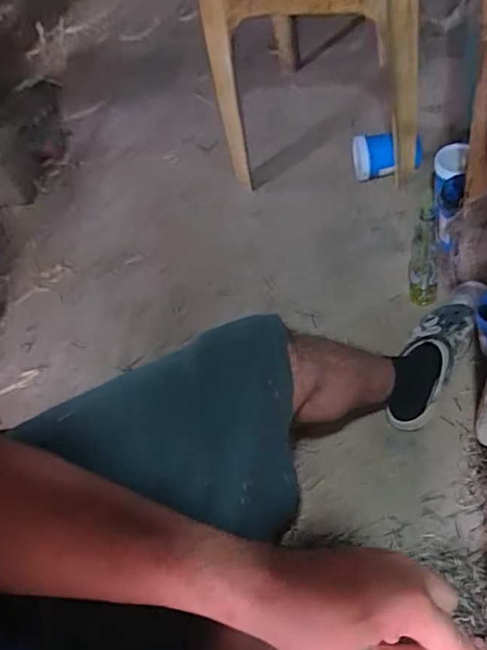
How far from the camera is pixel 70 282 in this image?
1.342 m

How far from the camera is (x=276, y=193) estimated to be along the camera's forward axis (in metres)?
1.339

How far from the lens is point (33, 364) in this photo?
47.88 inches

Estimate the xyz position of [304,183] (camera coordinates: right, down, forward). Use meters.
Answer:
(0.159, -0.301, 1.332)

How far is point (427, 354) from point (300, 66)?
37.95 inches

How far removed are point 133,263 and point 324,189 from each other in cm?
46.6

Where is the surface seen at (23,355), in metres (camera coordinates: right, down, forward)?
(-0.440, 0.092, 1.233)

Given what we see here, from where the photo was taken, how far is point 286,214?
1.314 m

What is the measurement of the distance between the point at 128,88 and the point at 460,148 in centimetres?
97.0

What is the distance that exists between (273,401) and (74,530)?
0.943ft

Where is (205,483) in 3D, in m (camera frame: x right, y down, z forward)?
(-0.033, 0.149, 0.477)

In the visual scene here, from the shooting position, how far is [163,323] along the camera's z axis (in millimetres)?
1206

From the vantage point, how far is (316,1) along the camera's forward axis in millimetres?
1002

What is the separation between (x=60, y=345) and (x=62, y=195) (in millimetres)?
436

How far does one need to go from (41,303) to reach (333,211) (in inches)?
26.79

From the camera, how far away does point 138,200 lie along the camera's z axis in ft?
4.712

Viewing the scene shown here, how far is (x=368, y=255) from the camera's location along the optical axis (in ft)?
3.973

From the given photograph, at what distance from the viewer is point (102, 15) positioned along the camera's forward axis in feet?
5.917
